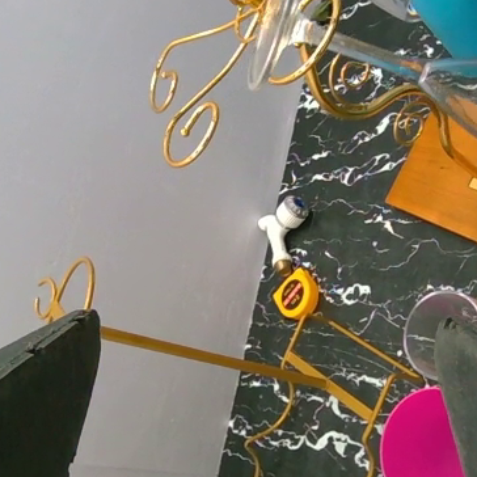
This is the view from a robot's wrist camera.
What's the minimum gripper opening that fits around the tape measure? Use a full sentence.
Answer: The breadth of the tape measure is about 60 millimeters.
